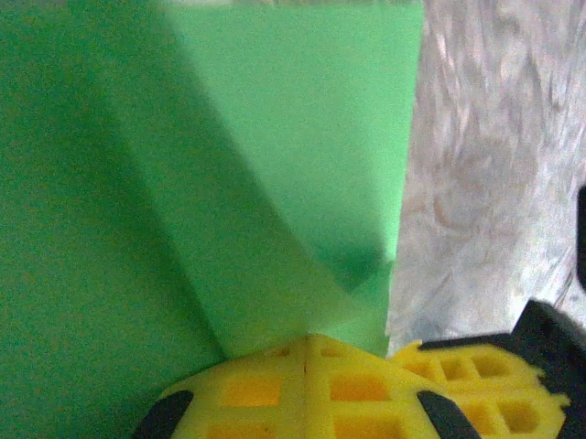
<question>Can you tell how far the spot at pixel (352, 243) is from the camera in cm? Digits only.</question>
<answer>9.3</answer>
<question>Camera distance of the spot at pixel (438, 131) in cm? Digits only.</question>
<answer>10.8</answer>
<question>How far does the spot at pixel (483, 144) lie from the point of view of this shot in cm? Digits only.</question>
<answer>13.6</answer>
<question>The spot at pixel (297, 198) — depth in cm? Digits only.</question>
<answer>7.4</answer>
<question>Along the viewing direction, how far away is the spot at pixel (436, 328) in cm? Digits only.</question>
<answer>16.8</answer>
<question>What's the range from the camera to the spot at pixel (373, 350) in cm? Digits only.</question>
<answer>11.9</answer>
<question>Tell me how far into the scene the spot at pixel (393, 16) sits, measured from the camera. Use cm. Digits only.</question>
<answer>7.6</answer>
